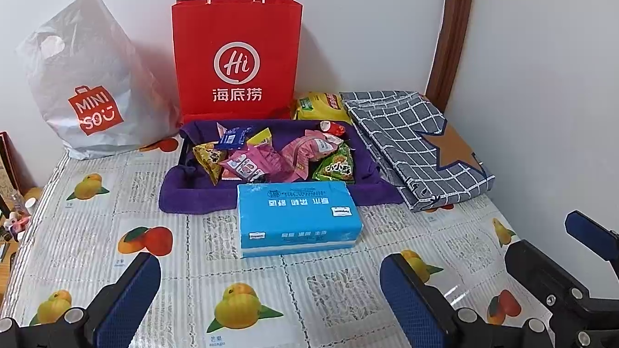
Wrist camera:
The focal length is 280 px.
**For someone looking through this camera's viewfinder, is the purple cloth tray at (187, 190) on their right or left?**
left

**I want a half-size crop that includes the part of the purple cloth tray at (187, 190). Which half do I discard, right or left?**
right

